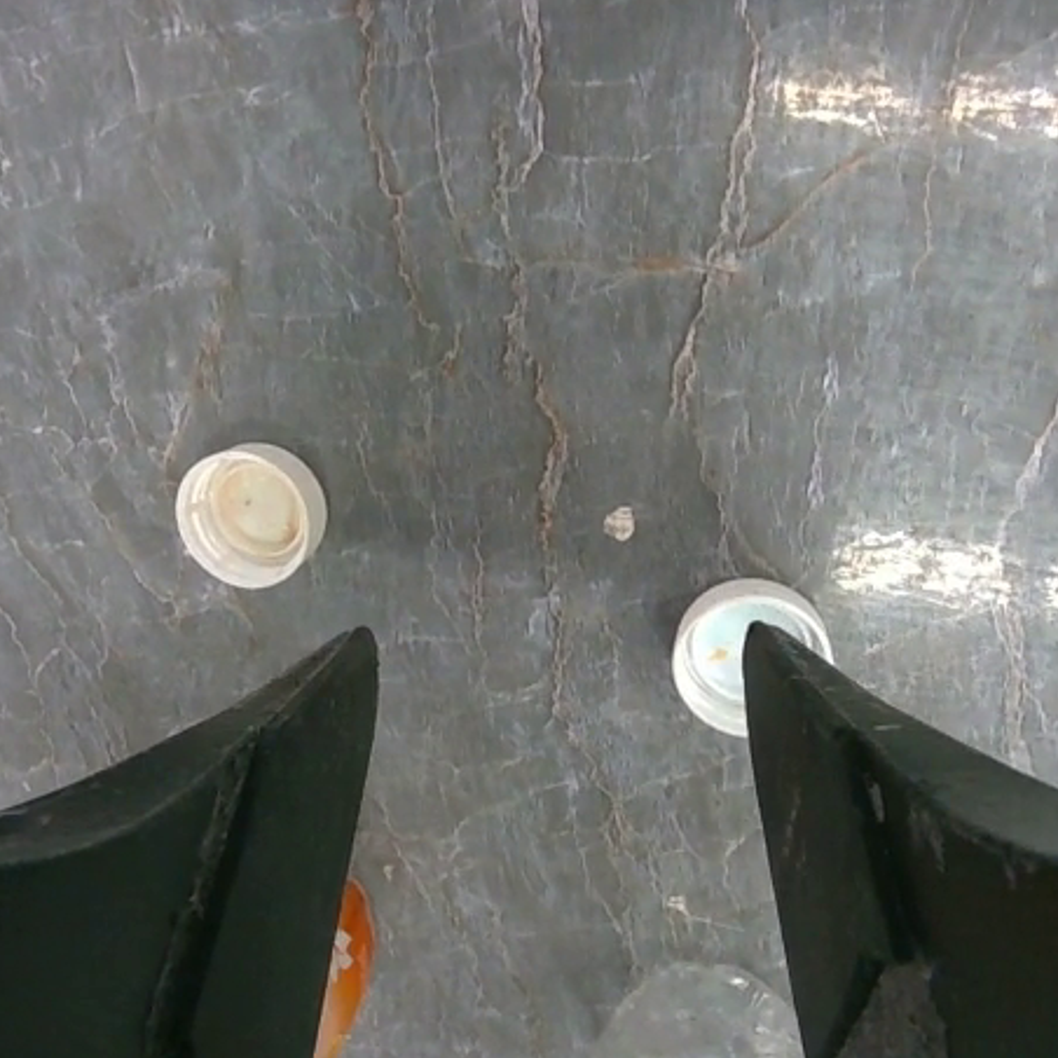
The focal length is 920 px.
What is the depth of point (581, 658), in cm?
20.6
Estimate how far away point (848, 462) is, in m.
0.184
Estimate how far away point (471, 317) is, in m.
0.186
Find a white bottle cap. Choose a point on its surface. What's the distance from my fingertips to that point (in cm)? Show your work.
Where the fingertips would meet: pixel (560, 647), depth ~ 14.9 cm
White bottle cap: pixel (253, 506), depth ~ 20.2 cm
Forward = object depth - fingertip depth = 20.2 - 14.9 = 5.3 cm
Right of the fingertips ~ -6.8 cm
Down from the fingertips ~ -2.4 cm
Total distance = sqrt(forward**2 + right**2 + down**2) = sqrt(5.3**2 + (-6.8)**2 + (-2.4)**2) = 8.9 cm
